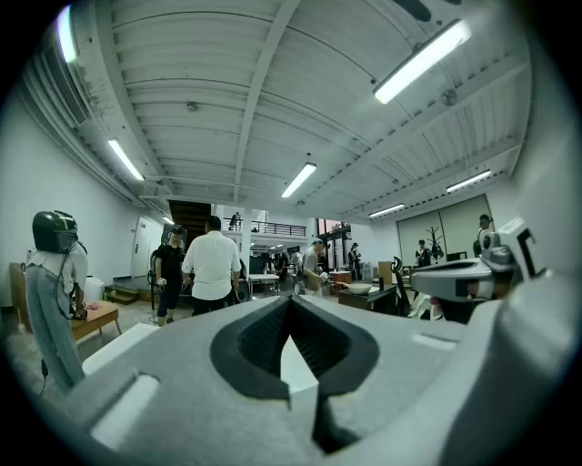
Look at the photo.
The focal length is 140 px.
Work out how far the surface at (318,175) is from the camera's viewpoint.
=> 260.4 centimeters
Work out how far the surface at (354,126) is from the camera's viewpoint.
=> 146.3 centimeters
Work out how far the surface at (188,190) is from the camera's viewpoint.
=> 288.2 centimeters
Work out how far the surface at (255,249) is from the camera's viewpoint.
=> 519.3 centimeters
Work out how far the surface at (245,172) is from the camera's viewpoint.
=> 248.6 centimeters
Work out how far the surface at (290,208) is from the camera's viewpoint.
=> 403.9 centimeters
